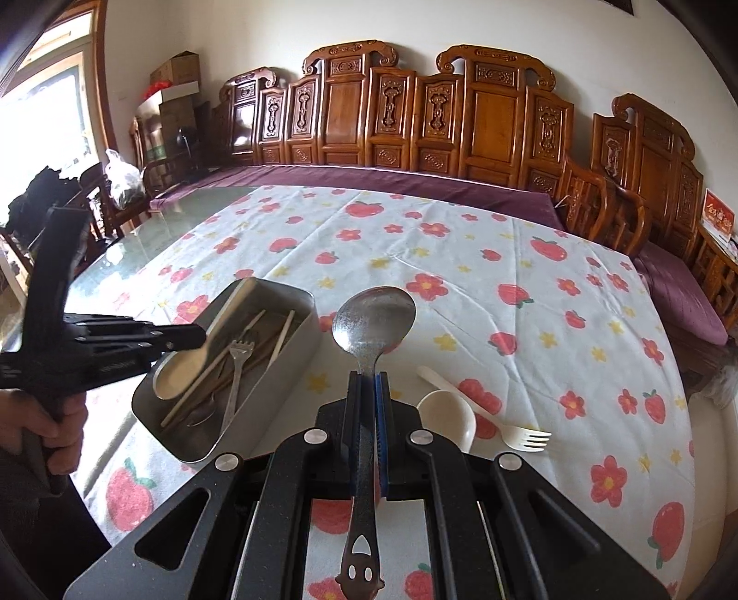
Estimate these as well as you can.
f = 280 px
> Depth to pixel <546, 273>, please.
It's 15.5 in away.
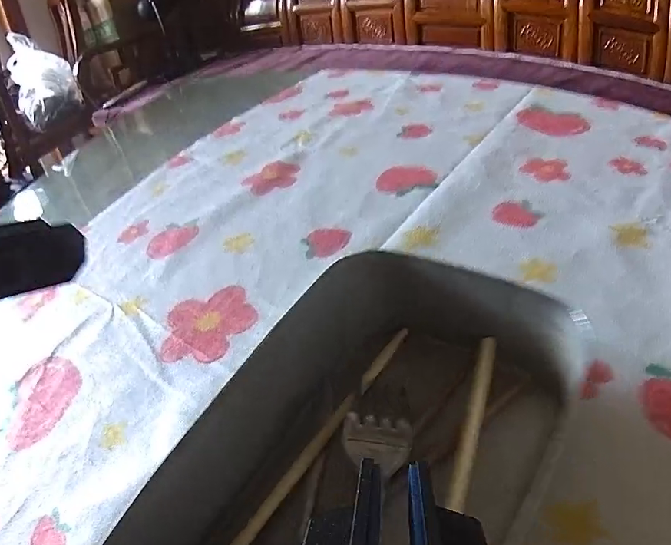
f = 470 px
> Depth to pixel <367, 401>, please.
It's 8.7 in away.
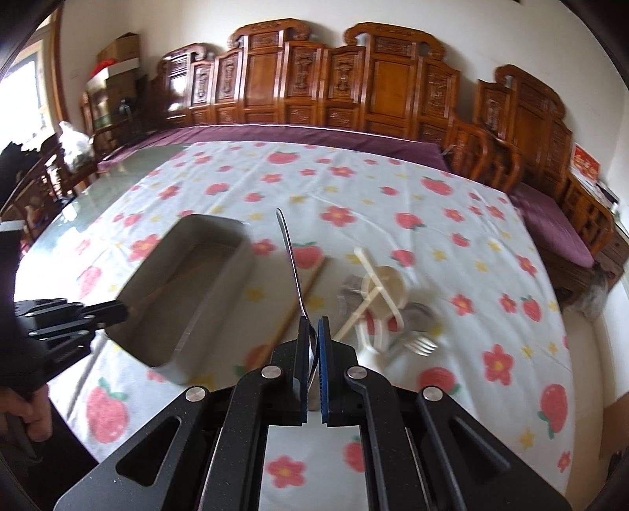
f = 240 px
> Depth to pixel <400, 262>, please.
It's 12.9 in away.
